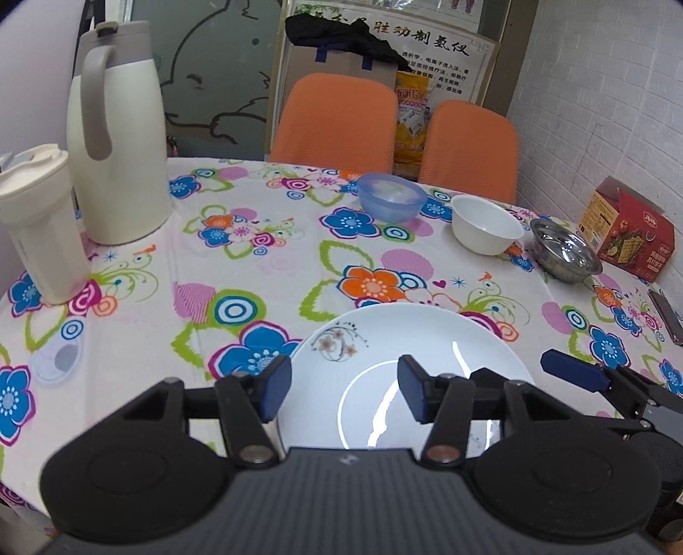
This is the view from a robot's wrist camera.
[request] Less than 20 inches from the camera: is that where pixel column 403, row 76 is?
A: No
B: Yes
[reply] A
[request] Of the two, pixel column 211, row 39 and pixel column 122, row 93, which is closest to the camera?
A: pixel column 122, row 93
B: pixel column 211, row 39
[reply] A
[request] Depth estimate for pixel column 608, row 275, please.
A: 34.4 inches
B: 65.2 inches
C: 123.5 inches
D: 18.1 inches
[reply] D
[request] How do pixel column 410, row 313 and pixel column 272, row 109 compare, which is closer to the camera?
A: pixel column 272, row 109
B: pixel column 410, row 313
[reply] B
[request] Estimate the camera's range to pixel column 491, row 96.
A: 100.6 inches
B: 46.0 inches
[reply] B
